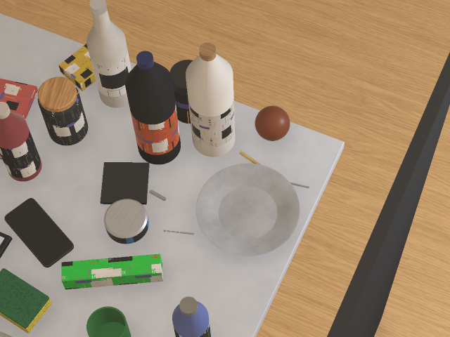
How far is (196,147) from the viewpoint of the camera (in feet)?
6.597

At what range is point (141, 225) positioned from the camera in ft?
6.234

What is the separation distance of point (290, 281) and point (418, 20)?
101.8 cm

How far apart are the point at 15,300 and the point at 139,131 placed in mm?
395

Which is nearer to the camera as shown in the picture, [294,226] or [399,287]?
[294,226]

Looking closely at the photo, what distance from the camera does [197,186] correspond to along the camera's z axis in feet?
6.489

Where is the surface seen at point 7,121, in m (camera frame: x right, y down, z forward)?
(-0.404, -0.088, 1.835)

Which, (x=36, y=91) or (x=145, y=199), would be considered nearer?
(x=145, y=199)

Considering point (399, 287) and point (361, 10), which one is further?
point (361, 10)

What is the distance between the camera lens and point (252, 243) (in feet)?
6.249

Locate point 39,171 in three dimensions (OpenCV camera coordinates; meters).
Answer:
(-0.375, 0.006, 2.001)

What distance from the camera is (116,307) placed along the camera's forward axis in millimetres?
1857

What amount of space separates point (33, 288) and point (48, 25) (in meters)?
1.585

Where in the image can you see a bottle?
[211,102]

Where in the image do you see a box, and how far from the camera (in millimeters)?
[79, 69], 2090 millimeters

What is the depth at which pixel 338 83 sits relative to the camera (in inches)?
122.46

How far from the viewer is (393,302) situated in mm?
2752

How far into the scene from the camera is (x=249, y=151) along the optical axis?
2014 mm

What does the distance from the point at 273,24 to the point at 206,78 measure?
1.485m
